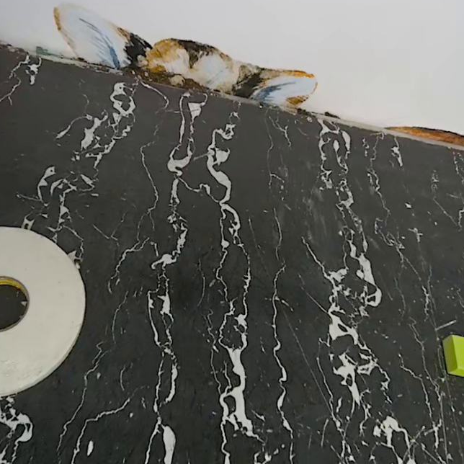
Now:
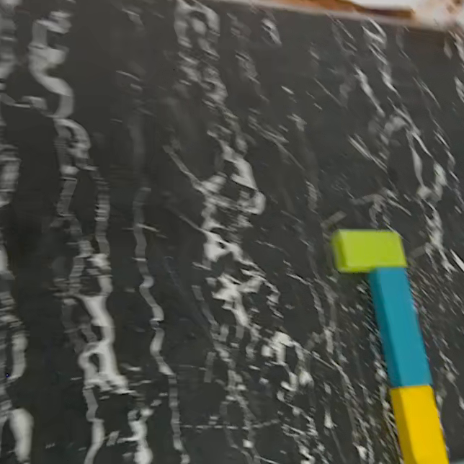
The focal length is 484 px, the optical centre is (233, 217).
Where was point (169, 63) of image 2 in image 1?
[310, 172]
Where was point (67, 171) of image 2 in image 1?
[224, 244]
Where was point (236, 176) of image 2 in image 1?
[359, 272]
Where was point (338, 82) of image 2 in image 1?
[456, 205]
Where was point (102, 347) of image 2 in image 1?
[237, 392]
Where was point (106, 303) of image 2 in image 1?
[241, 356]
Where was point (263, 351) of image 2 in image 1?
[373, 431]
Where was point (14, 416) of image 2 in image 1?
[164, 431]
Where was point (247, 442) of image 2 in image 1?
out of view
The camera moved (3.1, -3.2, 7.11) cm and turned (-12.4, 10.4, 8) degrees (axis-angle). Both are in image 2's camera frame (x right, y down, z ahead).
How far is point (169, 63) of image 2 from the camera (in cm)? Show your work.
Match in image 1: (310, 172)
Lens distortion: small, but non-square pixels can throw off triangulation
Depth by eye ≈ 42.0 cm
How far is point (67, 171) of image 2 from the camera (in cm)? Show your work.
Match in image 1: (224, 244)
Lens distortion: small
With the camera's turn undone = (224, 244) rotated by (12.4, -10.4, -8) degrees = (131, 145)
Disparity in x = 131 - 67 = 64 px
Pixels from centre = 131 - 233 = -102 px
Depth = (focal length × move right - pixels from centre × move ahead) / disparity = (484 × 3.1 - (-102) × 7.11) / 64 = (1500.4 - (-725.22)) / 64 = 2225.62 / 64 = 34.8 cm
